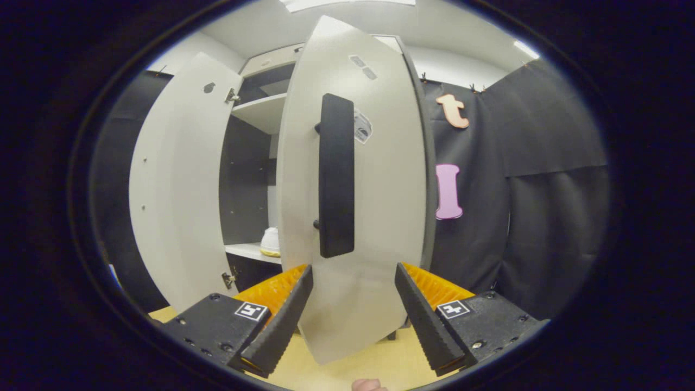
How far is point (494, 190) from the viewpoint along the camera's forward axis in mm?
716

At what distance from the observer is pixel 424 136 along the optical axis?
293mm

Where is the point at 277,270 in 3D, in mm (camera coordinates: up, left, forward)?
(-334, 297, 629)

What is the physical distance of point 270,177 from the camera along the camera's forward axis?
2.071ft

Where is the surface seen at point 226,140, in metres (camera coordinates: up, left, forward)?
(0.186, 0.340, 0.369)

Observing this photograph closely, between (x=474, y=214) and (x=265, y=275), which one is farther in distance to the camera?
(x=474, y=214)

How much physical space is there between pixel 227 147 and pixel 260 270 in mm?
476

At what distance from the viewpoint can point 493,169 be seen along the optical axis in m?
0.720

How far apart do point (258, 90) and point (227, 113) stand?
19.9 centimetres

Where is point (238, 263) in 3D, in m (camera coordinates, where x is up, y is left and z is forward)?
(-0.214, 0.325, 0.405)

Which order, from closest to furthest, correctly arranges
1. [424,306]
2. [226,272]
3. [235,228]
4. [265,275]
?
[424,306]
[226,272]
[235,228]
[265,275]

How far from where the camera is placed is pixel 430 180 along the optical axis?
292mm

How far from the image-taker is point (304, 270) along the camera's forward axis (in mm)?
138

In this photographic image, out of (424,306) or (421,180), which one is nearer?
(424,306)

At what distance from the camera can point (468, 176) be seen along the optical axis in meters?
0.760

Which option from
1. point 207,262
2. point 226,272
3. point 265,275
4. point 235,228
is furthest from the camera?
point 265,275

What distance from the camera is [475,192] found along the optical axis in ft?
2.459

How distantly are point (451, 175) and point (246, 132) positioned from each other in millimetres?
932

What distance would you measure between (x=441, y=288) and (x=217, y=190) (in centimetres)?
48.9

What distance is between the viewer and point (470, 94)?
745 millimetres

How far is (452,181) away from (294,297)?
91.1 centimetres

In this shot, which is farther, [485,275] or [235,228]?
[485,275]

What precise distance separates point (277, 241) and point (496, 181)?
108.5cm
